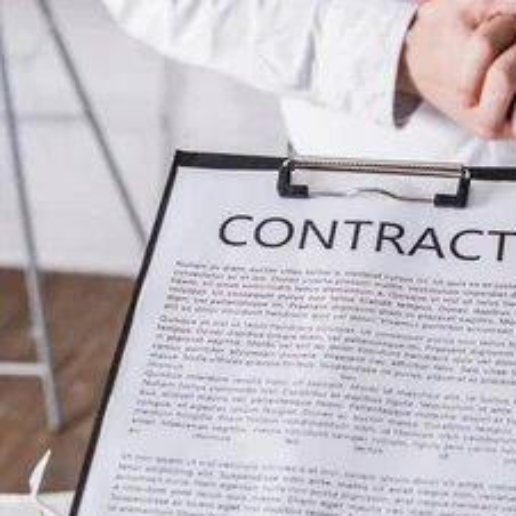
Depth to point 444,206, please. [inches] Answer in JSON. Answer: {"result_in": 31.1}
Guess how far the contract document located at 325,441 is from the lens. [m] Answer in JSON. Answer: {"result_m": 0.734}
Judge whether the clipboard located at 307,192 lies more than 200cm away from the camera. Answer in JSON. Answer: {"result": false}
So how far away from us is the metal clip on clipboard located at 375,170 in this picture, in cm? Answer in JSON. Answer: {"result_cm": 80.3}
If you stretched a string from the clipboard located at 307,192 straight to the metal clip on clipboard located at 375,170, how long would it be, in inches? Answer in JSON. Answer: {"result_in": 1.5}
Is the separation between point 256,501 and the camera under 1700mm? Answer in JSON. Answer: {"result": true}
